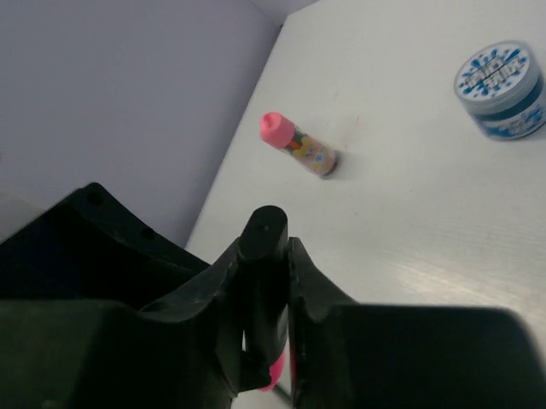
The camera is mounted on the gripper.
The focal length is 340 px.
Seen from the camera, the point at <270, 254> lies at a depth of 9.7 cm.
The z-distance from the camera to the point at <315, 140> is 47.2 cm.
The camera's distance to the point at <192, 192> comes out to 80.1 cm.
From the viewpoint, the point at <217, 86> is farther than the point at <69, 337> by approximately 77.3 cm.
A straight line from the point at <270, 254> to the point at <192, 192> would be 73.5 cm long.
